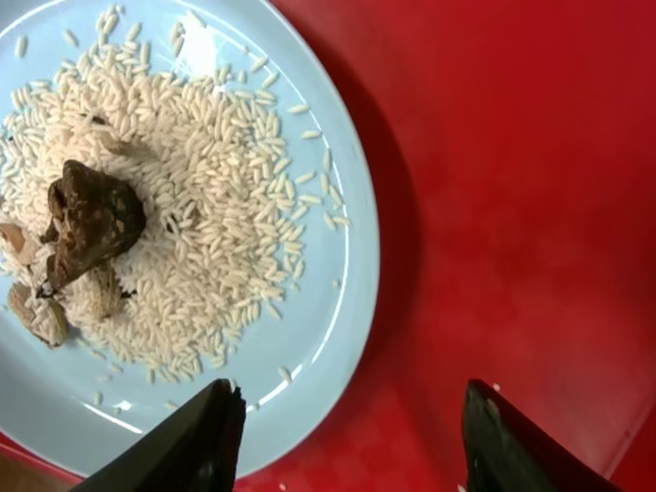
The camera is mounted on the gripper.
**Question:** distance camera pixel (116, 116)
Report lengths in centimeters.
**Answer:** 14.5

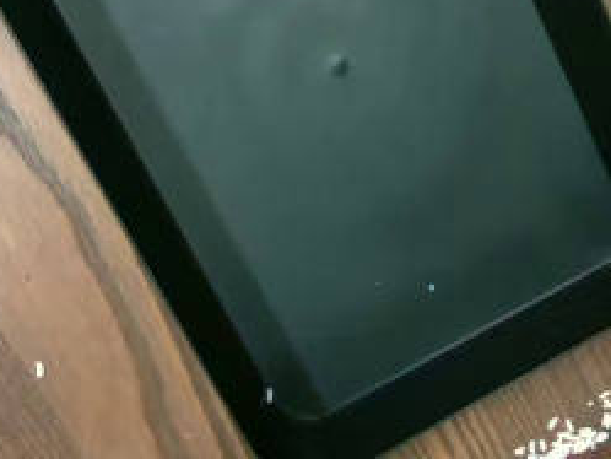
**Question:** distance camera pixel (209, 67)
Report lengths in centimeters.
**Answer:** 31.4

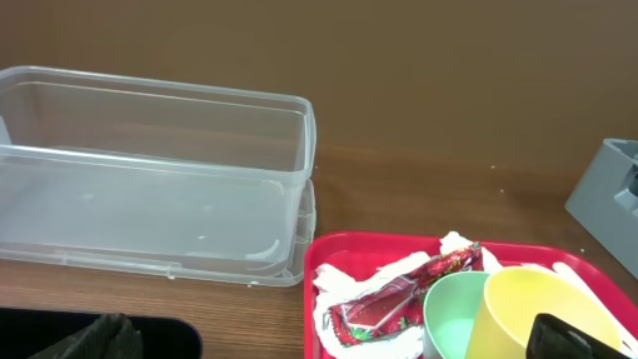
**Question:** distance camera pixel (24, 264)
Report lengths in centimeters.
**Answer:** 33.0

